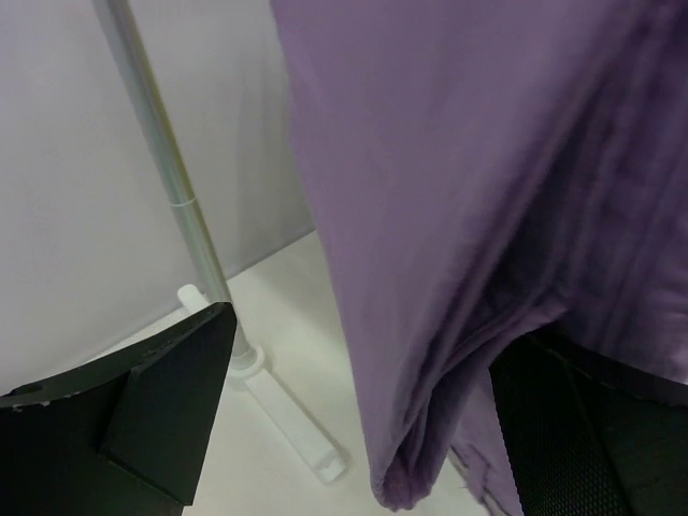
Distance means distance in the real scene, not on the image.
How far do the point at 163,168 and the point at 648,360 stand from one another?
0.35 m

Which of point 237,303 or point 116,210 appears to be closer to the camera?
point 116,210

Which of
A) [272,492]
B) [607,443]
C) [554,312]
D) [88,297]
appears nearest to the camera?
[607,443]

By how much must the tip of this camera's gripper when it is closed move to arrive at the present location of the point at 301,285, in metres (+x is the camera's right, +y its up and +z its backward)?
(-0.074, -0.021, -0.490)

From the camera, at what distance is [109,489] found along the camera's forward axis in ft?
0.26

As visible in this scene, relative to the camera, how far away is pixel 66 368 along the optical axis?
57.7cm

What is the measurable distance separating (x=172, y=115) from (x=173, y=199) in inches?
9.08

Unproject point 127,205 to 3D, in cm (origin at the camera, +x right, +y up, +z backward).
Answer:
(-29.0, 6.9, -54.4)

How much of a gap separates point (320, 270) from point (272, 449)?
0.29 m

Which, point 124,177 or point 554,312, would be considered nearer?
point 554,312

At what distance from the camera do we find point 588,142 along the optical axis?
79 millimetres

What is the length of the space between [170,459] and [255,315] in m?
0.51

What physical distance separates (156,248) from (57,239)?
121mm

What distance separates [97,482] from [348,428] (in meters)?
0.41

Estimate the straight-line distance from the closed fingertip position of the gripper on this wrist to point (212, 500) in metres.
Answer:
0.37

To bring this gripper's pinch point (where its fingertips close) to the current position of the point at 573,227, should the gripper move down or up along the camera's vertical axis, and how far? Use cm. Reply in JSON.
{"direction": "up", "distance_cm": 2.6}

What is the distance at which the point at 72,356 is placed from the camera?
22.72 inches

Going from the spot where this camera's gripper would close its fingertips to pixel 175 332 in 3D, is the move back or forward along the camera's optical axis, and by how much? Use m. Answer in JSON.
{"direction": "back", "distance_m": 0.037}

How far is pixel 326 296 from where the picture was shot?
61.7 centimetres

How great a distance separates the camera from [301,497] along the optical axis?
406mm

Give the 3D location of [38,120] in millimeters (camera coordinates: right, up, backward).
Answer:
(-335, 148, -447)

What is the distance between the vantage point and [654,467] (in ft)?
0.20

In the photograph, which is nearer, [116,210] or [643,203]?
[643,203]

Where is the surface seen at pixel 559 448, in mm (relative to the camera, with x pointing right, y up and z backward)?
(45, -41, -89)

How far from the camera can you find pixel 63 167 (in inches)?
18.90

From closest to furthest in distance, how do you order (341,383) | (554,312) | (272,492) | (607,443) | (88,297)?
(607,443) → (554,312) → (272,492) → (341,383) → (88,297)

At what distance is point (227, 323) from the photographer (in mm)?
144
